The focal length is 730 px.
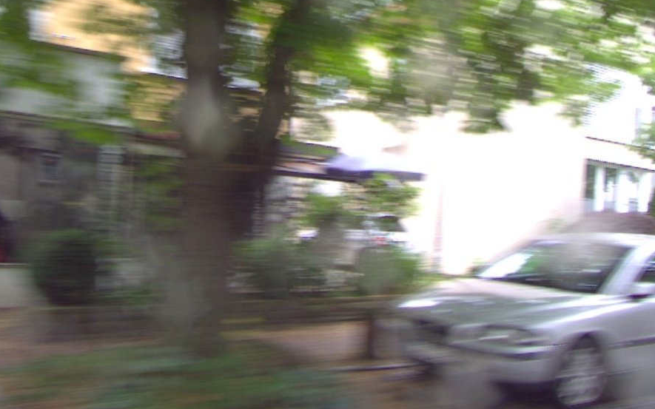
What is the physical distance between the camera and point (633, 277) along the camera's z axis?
6838 millimetres

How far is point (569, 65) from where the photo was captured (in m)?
10.1

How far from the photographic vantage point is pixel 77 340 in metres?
7.81

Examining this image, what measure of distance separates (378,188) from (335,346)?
3.82 meters

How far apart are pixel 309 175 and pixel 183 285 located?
8.98 meters

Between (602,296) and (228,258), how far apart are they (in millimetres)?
3310

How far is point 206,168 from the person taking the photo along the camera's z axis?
17.8 ft

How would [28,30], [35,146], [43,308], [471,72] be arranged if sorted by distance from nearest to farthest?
1. [28,30]
2. [43,308]
3. [471,72]
4. [35,146]

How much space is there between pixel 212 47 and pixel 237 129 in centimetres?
64

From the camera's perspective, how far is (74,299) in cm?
816

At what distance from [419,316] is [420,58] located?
4.22 metres

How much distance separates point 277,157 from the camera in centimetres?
571

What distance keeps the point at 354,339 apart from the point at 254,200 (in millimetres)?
2722

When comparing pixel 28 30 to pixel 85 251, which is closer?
pixel 28 30

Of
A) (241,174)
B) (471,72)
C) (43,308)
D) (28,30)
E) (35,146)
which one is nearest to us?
(241,174)

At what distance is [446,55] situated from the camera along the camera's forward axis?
374 inches

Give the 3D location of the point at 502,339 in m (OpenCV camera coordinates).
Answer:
(1.39, 1.05, 6.11)

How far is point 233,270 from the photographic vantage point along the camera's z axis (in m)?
5.57

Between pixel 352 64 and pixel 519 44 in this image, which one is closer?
pixel 519 44

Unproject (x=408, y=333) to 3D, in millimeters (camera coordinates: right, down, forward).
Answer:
(705, 1112, 6655)

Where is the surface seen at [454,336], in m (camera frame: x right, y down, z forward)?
(1.04, 1.06, 6.28)

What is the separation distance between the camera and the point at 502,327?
6.28 meters

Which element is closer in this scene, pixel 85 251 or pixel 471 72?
pixel 85 251
